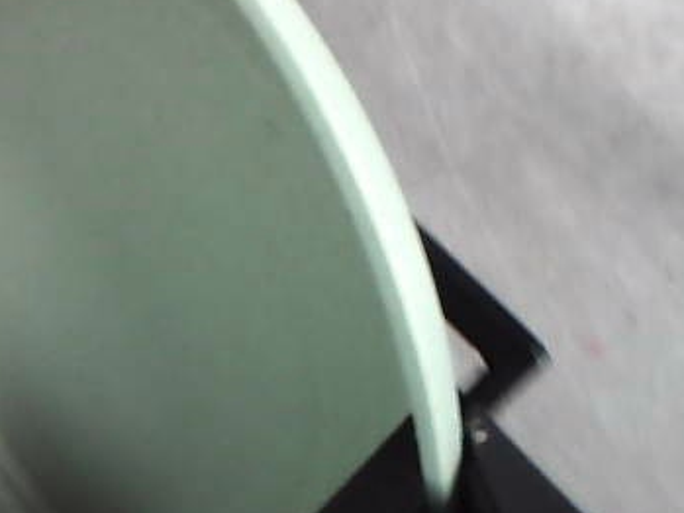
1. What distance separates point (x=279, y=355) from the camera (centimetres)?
14.7 centimetres
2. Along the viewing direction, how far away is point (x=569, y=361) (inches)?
15.4 inches
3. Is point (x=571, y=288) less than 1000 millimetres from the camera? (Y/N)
Y
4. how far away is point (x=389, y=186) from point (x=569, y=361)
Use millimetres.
308 millimetres
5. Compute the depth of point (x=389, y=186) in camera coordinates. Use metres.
0.103 metres
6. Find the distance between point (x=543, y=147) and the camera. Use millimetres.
488 millimetres
